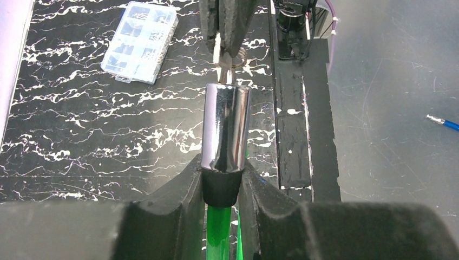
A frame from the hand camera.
(1) Can you estimate how wide the probably slick lock barrel actually is? (in centimeters) No need to be exact. Digits only.
Solution: 2
(2) Can you estimate how long the probably slick lock barrel is? (in centimeters) No need to be exact. Digits only.
Solution: 6
(3) What distance separates the probably slick lock barrel from the camera? (in centimeters) No need to be exact. Digits only.
Solution: 10
